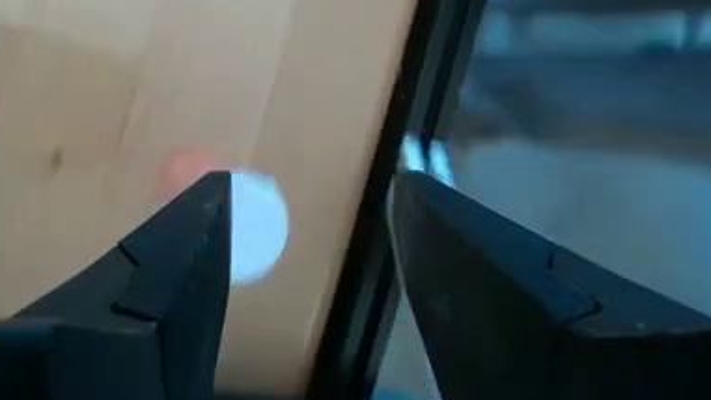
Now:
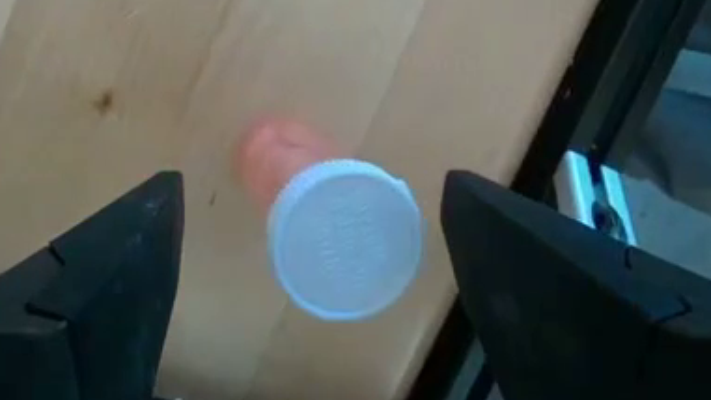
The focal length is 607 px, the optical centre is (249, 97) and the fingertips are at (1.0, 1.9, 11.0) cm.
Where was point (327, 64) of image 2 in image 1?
[217, 105]
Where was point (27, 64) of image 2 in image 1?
out of view
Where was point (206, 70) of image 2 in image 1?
[129, 124]
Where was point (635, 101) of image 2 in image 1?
[446, 93]
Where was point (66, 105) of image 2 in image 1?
[27, 168]
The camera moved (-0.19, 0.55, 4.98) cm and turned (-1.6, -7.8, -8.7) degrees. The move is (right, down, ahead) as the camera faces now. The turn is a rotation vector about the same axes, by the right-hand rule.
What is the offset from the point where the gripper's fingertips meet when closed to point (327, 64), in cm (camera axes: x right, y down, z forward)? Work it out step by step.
Same point in image 1: (217, 105)
Lens distortion: small
Corrected for the turn = (217, 105) rotated by (1.6, 7.8, 8.7) degrees = (300, 89)
Shift in x = 300 - 327 = -27 px
Pixels from centre = 300 - 249 = 51 px
Depth = (focal length × move right - pixels from centre × move ahead) / shift = (607 × (-0.19) - 51 × 4.98) / (-27) = (-115.33 - 253.98) / (-27) = -369.31 / (-27) = 13.7 cm
Right of the camera = (x - centre x) × depth / focal length = (327 - 249) × 13.7 / 607 = 1.8 cm
Down from the camera = (y - centre y) × depth / focal length = (64 - 97) × 13.7 / 607 = -0.7 cm
From the fingertips = (right, down, depth) - fingertips = (1.8, -0.7, 13.7) - (1.0, 1.9, 11.0) = (0.8, -2.6, 2.7) cm
Would closing now pinch that exact spot? no
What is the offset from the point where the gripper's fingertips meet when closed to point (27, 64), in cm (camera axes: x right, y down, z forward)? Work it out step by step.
Same point in image 1: out of view, so can't triangulate
Depth ≈ 13.3 cm
Right of the camera = (x - centre x) × depth / focal length = (27 - 249) × 13.3 / 607 = -4.9 cm
Down from the camera = (y - centre y) × depth / focal length = (64 - 97) × 13.3 / 607 = -0.7 cm
From the fingertips = (right, down, depth) - fingertips = (-4.9, -0.7, 13.3) - (1.0, 1.9, 11.0) = (-5.9, -2.6, 2.3) cm
Would closing now pinch that exact spot? no
